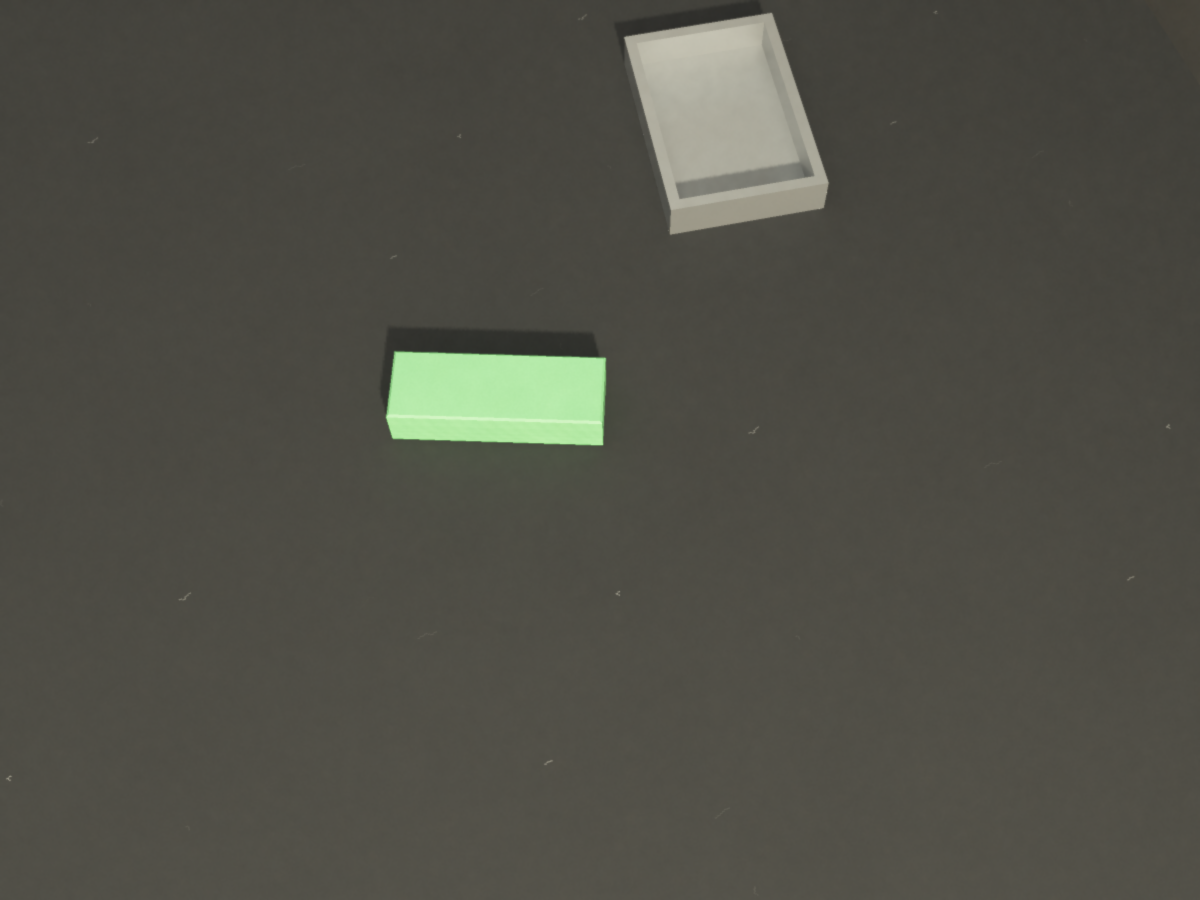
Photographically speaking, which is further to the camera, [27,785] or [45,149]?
[45,149]

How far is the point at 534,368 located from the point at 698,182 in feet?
0.390

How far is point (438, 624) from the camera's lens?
53.1 centimetres

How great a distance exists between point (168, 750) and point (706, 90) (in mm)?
348

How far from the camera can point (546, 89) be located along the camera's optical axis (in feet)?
2.111

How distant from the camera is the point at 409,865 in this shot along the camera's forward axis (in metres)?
0.493

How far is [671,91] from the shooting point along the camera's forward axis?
2.092 ft

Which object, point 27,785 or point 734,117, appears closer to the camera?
point 27,785

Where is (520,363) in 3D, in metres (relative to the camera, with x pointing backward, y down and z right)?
(-0.559, -0.033, -0.030)

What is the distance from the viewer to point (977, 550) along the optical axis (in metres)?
0.541

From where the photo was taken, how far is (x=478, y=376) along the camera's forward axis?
0.557 meters

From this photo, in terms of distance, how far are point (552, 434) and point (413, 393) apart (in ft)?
0.178

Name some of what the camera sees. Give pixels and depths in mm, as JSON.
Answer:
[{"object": "tray", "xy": [723, 124], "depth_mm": 629}]

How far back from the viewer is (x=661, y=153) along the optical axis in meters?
0.605

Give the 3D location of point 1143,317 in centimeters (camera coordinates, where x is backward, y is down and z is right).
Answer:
(-58.5, -5.2, 21.5)

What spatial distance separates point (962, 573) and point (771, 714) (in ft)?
0.292

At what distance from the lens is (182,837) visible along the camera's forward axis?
1.634ft

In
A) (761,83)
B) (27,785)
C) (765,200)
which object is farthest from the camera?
(761,83)
